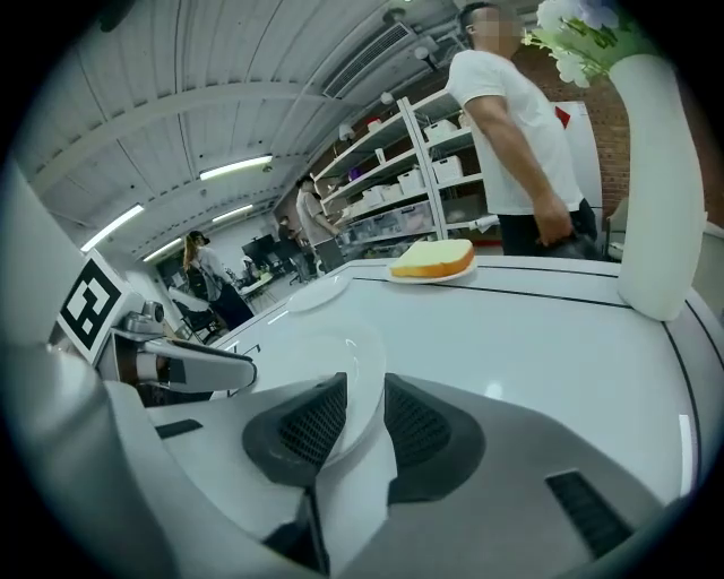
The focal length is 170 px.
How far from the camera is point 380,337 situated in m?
0.186

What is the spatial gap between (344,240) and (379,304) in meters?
2.764

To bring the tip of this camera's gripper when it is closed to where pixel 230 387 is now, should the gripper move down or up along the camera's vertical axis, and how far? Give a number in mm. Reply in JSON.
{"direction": "down", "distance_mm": 30}

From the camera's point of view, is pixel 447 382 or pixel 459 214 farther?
pixel 459 214

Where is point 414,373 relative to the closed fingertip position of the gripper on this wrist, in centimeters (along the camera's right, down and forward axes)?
(4.9, 1.7, 2.6)

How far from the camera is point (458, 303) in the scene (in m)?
0.191

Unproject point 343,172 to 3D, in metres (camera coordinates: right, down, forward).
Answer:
(-0.376, -2.083, 2.641)

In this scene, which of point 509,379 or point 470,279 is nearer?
point 509,379

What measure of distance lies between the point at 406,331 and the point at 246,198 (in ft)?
18.875

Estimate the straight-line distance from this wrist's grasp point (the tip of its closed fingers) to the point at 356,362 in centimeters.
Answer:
5.2

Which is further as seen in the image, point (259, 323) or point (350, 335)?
point (259, 323)

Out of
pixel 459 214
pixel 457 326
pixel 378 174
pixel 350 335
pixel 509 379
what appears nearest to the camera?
pixel 509 379

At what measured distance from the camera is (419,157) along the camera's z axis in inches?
54.39

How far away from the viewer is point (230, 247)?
434.5 cm

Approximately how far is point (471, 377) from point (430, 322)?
0.258 ft

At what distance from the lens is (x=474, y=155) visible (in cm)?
143.3

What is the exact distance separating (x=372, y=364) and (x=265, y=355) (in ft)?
0.534

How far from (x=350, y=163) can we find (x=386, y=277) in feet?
9.249

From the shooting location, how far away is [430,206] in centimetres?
158.1

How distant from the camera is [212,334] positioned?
249.2cm

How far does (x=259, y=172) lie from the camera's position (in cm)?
304.0

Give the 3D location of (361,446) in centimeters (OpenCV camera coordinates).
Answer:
(-0.2, 10.4, 9.0)

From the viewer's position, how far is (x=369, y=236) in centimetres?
244.8

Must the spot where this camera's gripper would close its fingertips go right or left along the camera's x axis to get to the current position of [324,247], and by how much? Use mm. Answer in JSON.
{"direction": "left", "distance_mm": 514}

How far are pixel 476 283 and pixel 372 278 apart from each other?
7.90 inches

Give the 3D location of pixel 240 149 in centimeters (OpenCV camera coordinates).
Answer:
(-205.8, -233.3, 195.8)

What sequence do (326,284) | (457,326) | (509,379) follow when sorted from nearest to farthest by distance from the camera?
(509,379)
(457,326)
(326,284)
